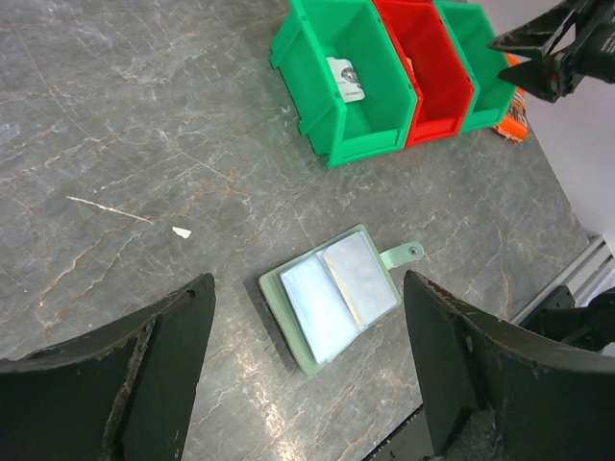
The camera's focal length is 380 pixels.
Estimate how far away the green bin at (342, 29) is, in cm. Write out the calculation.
True size ≈ 13.1 cm
Edge pixels: (292, 97), (395, 53)
Size in pixels = √((395 - 292)² + (97 - 53)²) = 112 px
Distance from the camera = focal length · true size / size in pixels = 380 · 13.1 / 112 = 44.4 cm
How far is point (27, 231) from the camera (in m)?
0.287
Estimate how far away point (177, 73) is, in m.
0.384
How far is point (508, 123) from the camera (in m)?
0.629
